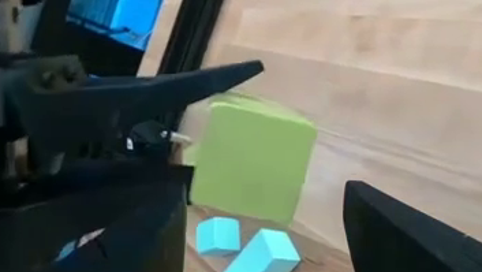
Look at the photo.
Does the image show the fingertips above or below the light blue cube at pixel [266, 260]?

Above

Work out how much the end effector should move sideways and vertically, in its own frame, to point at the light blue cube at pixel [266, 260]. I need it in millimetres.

20 millimetres to the right and 171 millimetres down

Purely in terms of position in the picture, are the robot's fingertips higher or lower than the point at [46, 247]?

Higher

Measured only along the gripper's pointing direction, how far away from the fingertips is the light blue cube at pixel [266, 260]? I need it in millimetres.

About 198 millimetres

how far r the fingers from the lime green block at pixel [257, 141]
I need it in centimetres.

About 2.3 centimetres

